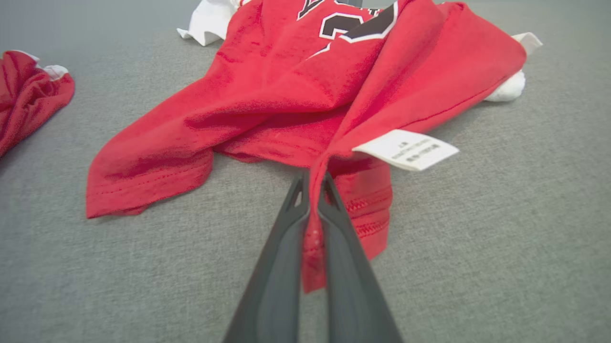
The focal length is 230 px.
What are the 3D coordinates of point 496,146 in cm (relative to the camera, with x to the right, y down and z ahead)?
(13.8, -1.3, 16.4)

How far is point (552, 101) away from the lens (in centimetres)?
19.3

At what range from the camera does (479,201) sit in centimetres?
14.2

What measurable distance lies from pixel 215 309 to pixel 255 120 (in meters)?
0.111

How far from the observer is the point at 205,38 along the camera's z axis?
251 mm

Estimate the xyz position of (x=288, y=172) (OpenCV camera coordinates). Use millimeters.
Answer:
(-11, 6, 157)

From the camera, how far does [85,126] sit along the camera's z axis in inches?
7.22

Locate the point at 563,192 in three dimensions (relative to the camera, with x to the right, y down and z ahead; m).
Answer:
(0.171, 0.019, 0.145)

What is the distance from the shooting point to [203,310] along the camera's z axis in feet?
0.371

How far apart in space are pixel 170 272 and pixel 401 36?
0.201m

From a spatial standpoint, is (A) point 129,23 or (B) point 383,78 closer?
(B) point 383,78

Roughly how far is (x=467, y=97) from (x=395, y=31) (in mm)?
66

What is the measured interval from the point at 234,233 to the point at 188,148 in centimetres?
5.9

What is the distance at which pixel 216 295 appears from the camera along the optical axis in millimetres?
117

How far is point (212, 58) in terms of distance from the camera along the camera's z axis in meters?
0.238

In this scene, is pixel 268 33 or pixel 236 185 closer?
pixel 236 185

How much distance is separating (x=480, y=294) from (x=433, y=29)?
0.576 feet

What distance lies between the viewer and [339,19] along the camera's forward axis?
0.207 m

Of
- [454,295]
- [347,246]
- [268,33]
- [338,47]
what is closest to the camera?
[347,246]

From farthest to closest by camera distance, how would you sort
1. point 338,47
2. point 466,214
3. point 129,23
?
point 129,23 → point 338,47 → point 466,214

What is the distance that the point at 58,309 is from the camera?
112mm

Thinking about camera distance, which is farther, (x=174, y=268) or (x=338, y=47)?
(x=338, y=47)

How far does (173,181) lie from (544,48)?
0.393 metres
